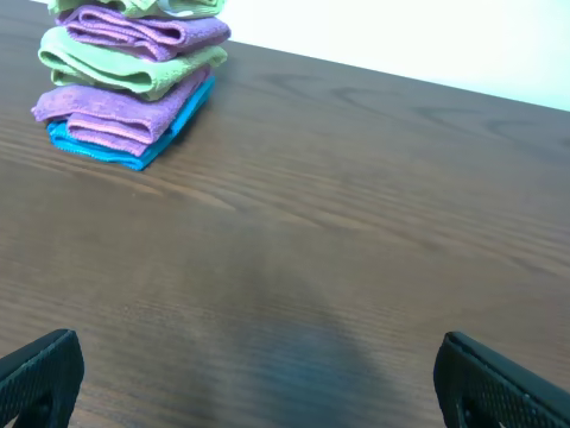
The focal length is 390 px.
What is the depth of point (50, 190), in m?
0.310
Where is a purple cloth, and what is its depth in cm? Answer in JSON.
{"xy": [149, 37], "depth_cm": 31.3}
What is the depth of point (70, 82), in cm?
34.7
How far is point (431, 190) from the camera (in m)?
0.383
